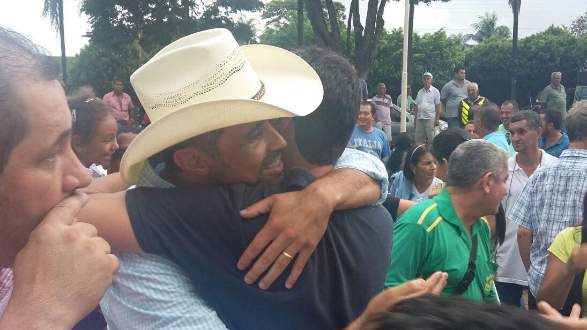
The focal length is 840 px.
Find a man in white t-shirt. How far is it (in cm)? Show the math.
Location: (515, 185)
Opposite edges: (506, 302), (529, 110)
Apparent size = sqrt((529 - 506)^2 + (302 - 110)^2) = 193 px
Real size ≈ 90.2 cm
Distance = focal length * real size / apparent size = 840 * 90.2 / 193 = 392.6 cm
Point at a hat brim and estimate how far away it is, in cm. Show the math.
Location: (225, 113)
Opposite edges: (122, 158), (313, 69)
Apparent size = sqrt((313 - 122)^2 + (158 - 69)^2) = 211 px
Real size ≈ 35.4 cm
Distance = focal length * real size / apparent size = 840 * 35.4 / 211 = 140.9 cm
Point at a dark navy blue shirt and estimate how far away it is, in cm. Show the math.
Location: (227, 239)
Opposite edges: (129, 216), (377, 292)
Apparent size = sqrt((377 - 129)^2 + (292 - 216)^2) = 259 px
Real size ≈ 43.3 cm
Distance = focal length * real size / apparent size = 840 * 43.3 / 259 = 140.4 cm
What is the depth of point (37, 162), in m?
1.286
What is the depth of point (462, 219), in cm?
254.6
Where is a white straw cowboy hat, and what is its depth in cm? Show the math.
Location: (215, 91)
Opposite edges: (146, 110), (309, 65)
Apparent size = sqrt((309 - 146)^2 + (110 - 65)^2) = 169 px
Real size ≈ 29.3 cm
Distance = focal length * real size / apparent size = 840 * 29.3 / 169 = 145.6 cm
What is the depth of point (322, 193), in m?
1.441
